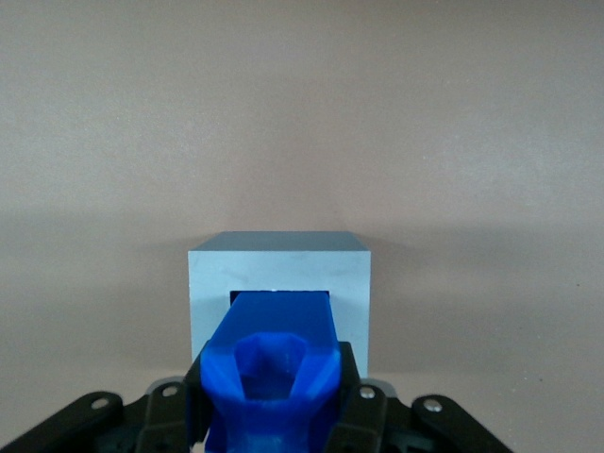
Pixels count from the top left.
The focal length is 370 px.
<question>If you measured straight from the spot at 144,205 to the spot at 79,287 with a ruler, what would you get?</question>
<answer>Estimated: 7.6 centimeters.</answer>
<question>Along the viewing direction, how far away is the spot at 588,109?</question>
<answer>Close to 25.2 centimeters.</answer>
<question>What's the distance to the spot at 144,205 from the camera position?</question>
<answer>Estimated at 24.9 centimeters.</answer>
<question>Measure the straight-line distance from the spot at 279,67 to the spot at 588,109.</question>
<answer>~21.6 centimeters</answer>
<question>Depth of the spot at 172,408 from the viewer?</question>
<answer>Around 9.9 centimeters.</answer>
<question>How distant is the spot at 137,294 from the spot at 172,408?</question>
<answer>I'd say 17.7 centimeters.</answer>
<question>Please tell me the depth of the spot at 137,294 as seen from the camera.</question>
<answer>The camera is 25.6 centimeters from the spot at 137,294.</answer>
